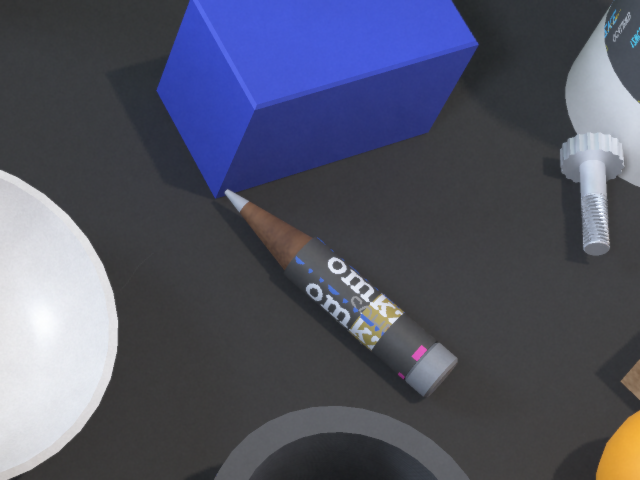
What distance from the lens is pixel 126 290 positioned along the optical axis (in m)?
0.72

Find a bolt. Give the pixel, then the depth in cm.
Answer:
[593,174], 78.6 cm

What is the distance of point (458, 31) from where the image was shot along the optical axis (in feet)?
2.45

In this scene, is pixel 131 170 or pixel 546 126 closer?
pixel 131 170

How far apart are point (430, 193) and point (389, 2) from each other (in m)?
0.08

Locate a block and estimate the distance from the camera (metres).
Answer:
(307,81), 0.716 metres

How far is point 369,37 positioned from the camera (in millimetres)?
734

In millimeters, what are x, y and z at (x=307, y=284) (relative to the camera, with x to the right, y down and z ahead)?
(-4, 16, 732)

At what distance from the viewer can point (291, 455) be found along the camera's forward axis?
0.67 meters

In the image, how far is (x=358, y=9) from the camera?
739 mm

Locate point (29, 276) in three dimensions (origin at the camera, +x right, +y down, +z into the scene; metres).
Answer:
(-0.098, 0.012, 0.703)

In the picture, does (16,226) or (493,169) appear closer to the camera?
(16,226)

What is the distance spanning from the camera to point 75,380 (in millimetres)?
681

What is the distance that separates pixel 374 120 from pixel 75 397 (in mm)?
161

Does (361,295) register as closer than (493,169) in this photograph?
Yes

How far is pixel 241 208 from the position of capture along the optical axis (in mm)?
742

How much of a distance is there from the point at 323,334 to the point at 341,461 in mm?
68

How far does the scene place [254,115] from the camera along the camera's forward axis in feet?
2.33

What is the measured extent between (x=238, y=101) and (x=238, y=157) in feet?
0.08
